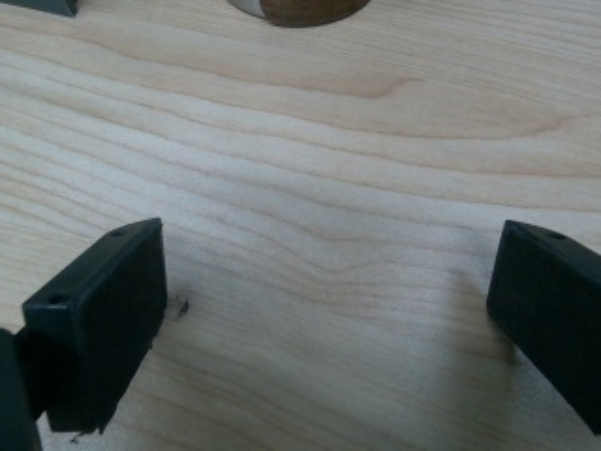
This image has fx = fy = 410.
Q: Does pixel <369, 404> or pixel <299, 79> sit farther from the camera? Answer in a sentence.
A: In terms of distance to the camera, between pixel <369, 404> and pixel <299, 79> the larger belongs to pixel <299, 79>.
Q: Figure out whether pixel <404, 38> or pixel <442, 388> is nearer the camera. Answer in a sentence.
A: Of pixel <442, 388> and pixel <404, 38>, nearest the camera position is pixel <442, 388>.
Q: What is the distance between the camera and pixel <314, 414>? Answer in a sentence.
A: Relative to the camera, pixel <314, 414> sits at a depth of 90 mm.
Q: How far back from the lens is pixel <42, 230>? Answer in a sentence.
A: The depth of pixel <42, 230> is 110 mm.
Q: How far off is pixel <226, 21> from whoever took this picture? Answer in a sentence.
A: Relative to the camera, pixel <226, 21> sits at a depth of 151 mm.
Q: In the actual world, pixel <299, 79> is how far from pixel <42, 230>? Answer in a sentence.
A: Between pixel <299, 79> and pixel <42, 230>, the distance is 91 mm.
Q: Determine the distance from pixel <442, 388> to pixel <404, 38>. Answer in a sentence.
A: The vector from pixel <442, 388> to pixel <404, 38> has a length of 118 mm.
